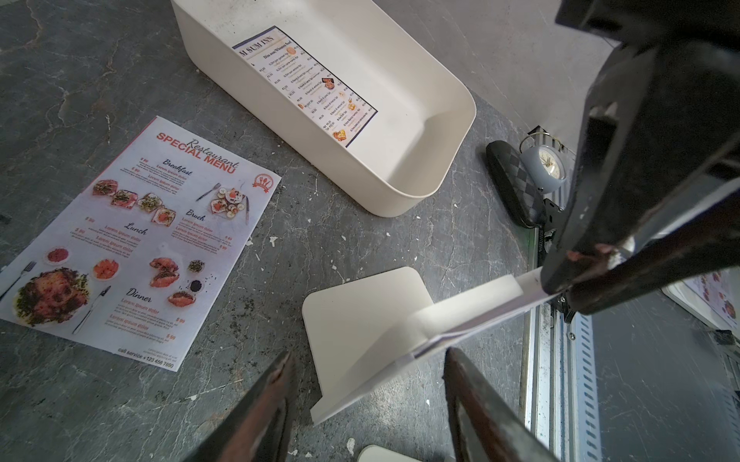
The camera sees the spot at pixel (x=445, y=114) at a depth of 0.441 metres.
The actual distance between the spot at pixel (x=456, y=392) and the spot at pixel (x=277, y=290) is close to 0.220 metres.
The estimated depth of the spot at pixel (x=439, y=50) from the camera is 0.598 metres.
A straight line from the spot at pixel (x=309, y=338) to the spot at pixel (x=439, y=50) would be 0.627 metres long.
The Euclidean distance from the spot at pixel (x=158, y=382) to the spot at pixel (x=445, y=114) measures 0.476 metres.
When the spot at pixel (x=401, y=263) and the spot at pixel (x=277, y=290) are compared by camera distance, the farther is the spot at pixel (x=401, y=263).
The spot at pixel (x=456, y=392) and the spot at pixel (x=158, y=382) differ in depth, and the closer of them is the spot at pixel (x=456, y=392).
The spot at pixel (x=309, y=338) lies at roughly 0.255 metres from the camera.
